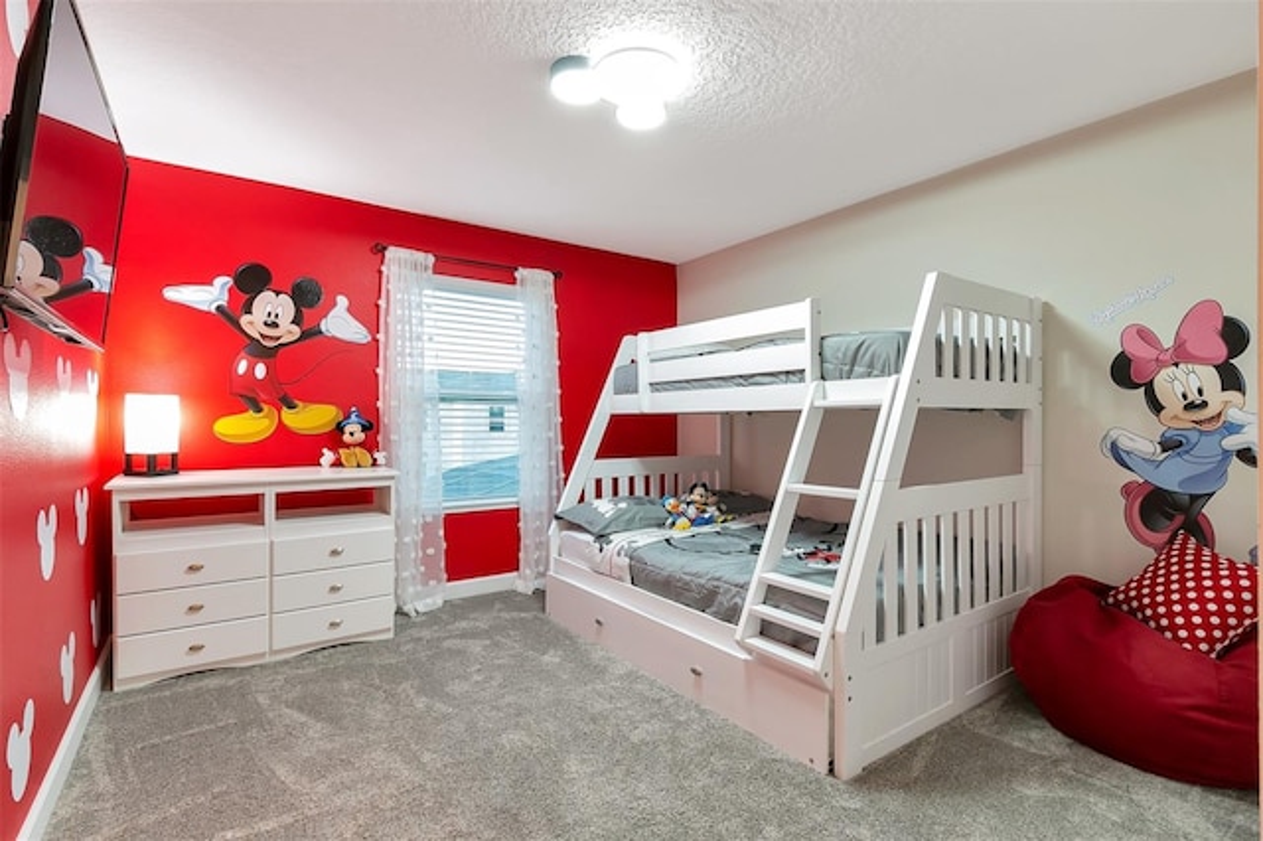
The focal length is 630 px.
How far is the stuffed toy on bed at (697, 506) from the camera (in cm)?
337.5
